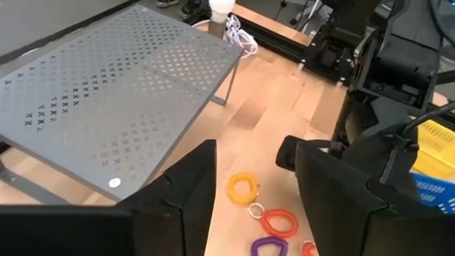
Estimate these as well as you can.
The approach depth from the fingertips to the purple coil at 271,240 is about 222mm.
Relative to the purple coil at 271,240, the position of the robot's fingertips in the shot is higher.
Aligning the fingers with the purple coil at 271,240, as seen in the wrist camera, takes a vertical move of 268mm down.
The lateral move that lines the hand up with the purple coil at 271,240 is 53mm right.
